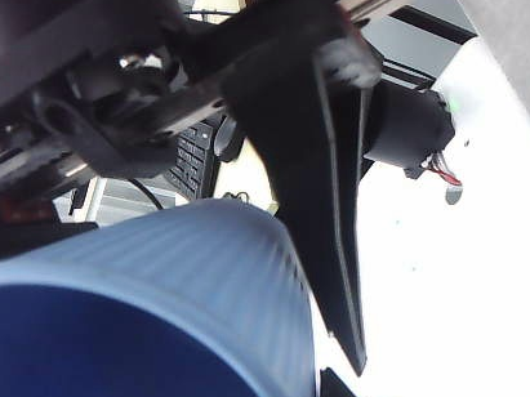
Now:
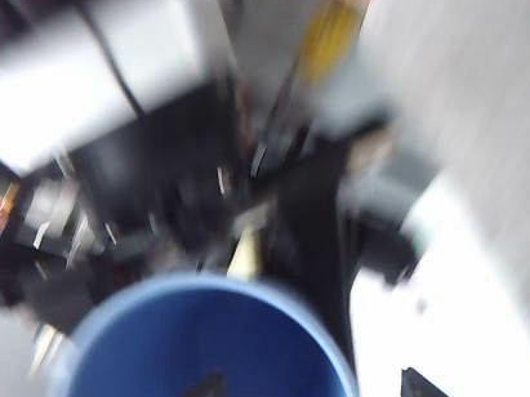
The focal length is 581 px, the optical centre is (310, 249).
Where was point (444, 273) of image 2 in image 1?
[482, 149]
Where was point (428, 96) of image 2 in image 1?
out of view
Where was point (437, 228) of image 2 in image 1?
[475, 93]
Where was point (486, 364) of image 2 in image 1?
out of view
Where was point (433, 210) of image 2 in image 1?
[470, 70]
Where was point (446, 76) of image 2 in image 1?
out of view
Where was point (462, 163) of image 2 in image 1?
[507, 4]
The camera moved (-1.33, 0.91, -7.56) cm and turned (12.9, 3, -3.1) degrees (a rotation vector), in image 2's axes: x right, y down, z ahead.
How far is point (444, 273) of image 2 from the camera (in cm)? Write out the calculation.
Match in image 1: (482, 149)
Lens distortion: small
Corrected for the turn = (482, 149) rotated by (-12.9, -3, 3.1) degrees = (449, 290)
Parallax in y = 290 - 273 = 17 px
Pixels from centre = 290 - 249 = 41 px
Depth = (focal length · move down - pixels from centre · move ahead) / parallax = (581 · 0.91 - 41 · (-7.56)) / 17 = (528.71 - (-309.96)) / 17 = 838.67 / 17 = 49.3 cm
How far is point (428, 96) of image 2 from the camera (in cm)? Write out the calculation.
Match in image 1: out of view, so can't triangulate
Estimated depth ≈ 60.2 cm
